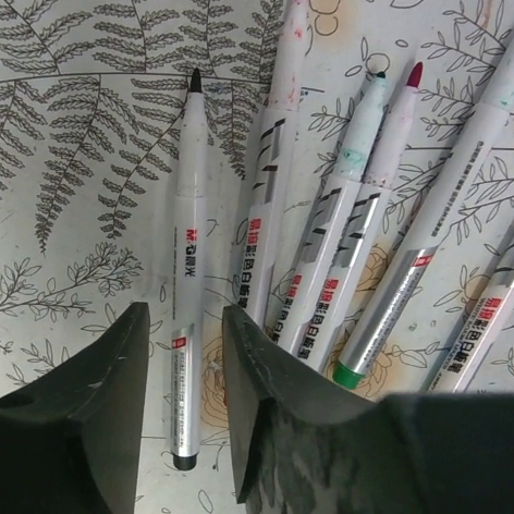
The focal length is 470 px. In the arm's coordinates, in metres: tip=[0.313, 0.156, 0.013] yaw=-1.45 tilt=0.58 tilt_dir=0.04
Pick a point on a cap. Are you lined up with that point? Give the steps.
Cap: at (349, 375)
Where the gripper would land: (185, 310)
Error right in the image ≈ 0.055 m
Error up in the image ≈ -0.025 m
Image right, in the arm's axes = (cos(yaw), sin(yaw)) = (cos(-1.45), sin(-1.45)) = (0.121, -0.993)
Image up, in the arm's axes = (-sin(yaw), cos(yaw)) = (0.993, 0.121)
Move = error right * image right + error up * image up = 0.055 * (0.121, -0.993) + (-0.025) * (0.993, 0.121) = (-0.018, -0.058) m
Goal = tip + move = (0.313, 0.156) + (-0.018, -0.058) = (0.295, 0.098) m
Length of the move = sqrt((-0.018)^2 + (-0.058)^2) = 0.061 m
Lined up (within 0.02 m)? 0.061 >= 0.02, so no
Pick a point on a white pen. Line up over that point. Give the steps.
White pen: at (332, 206)
Where the gripper would land: (185, 310)
Error right in the image ≈ 0.044 m
Error up in the image ≈ 0.034 m
Image right, in the arm's axes = (cos(yaw), sin(yaw)) = (cos(-1.45), sin(-1.45)) = (0.121, -0.993)
Image up, in the arm's axes = (-sin(yaw), cos(yaw)) = (0.993, 0.121)
Move = error right * image right + error up * image up = 0.044 * (0.121, -0.993) + 0.034 * (0.993, 0.121) = (0.039, -0.040) m
Goal = tip + move = (0.313, 0.156) + (0.039, -0.040) = (0.352, 0.116) m
Length of the move = sqrt(0.039^2 + (-0.040)^2) = 0.056 m
Lined up already (within 0.02 m)? 0.056 >= 0.02, so no
